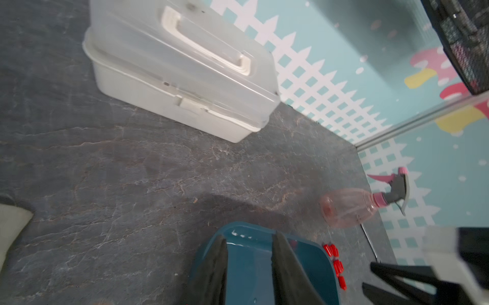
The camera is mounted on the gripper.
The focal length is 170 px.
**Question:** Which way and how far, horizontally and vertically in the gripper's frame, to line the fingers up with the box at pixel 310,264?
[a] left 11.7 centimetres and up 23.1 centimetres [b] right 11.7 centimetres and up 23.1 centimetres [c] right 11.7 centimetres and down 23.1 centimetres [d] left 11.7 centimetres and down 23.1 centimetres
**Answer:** c

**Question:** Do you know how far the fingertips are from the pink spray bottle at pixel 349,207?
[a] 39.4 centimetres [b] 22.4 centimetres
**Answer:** a

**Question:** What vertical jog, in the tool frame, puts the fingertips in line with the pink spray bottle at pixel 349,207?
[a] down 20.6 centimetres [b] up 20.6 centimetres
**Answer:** a

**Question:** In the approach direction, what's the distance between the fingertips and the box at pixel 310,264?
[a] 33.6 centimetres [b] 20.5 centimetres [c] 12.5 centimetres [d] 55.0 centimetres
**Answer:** c

